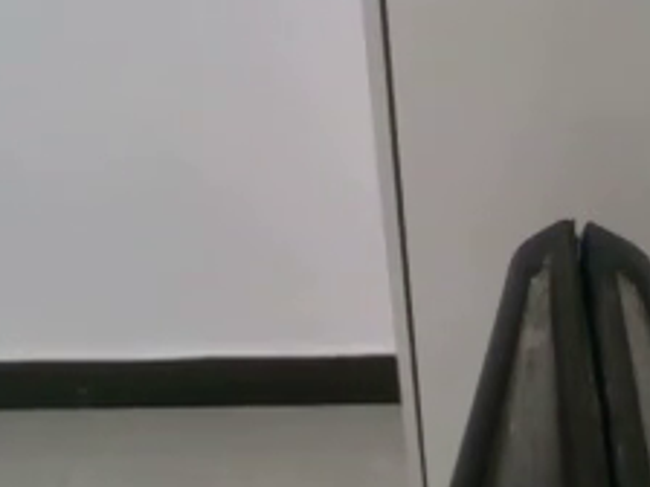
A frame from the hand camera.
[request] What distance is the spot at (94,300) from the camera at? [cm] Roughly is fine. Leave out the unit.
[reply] 106
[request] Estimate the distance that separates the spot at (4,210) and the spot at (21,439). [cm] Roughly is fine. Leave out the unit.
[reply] 29
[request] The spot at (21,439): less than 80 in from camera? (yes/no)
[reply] yes
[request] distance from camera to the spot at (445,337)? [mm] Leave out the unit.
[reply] 640
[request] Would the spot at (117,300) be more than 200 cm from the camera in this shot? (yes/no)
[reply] no
